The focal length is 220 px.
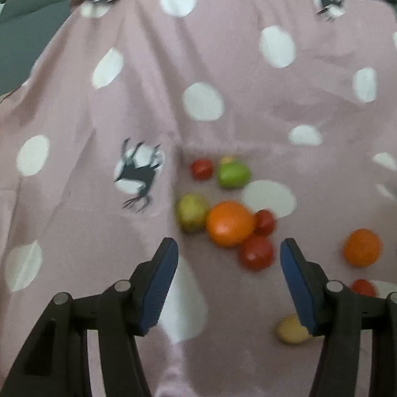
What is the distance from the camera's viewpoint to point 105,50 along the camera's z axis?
0.946 ft

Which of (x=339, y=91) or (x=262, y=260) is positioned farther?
(x=339, y=91)

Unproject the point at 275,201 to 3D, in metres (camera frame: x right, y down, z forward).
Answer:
(0.094, 0.004, 0.262)

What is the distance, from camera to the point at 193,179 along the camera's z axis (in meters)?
0.284

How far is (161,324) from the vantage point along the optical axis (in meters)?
0.151

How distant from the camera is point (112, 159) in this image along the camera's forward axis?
0.922 ft

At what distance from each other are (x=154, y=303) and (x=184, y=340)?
59mm

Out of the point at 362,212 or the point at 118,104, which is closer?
the point at 362,212

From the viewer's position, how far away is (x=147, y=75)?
29.3cm

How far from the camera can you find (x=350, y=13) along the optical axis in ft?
0.784

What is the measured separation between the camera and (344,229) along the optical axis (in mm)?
221

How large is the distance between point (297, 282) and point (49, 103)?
0.409 metres

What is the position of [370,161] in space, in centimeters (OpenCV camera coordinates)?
(34.5, -7.4, 35.1)

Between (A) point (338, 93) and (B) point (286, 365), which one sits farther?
(A) point (338, 93)

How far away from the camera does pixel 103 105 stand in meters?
0.294

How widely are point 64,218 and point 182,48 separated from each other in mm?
298

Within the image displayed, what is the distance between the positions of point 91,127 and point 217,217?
0.233 m

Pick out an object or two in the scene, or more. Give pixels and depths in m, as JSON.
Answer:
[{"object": "yellowish fruit", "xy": [291, 330], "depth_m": 0.130}]
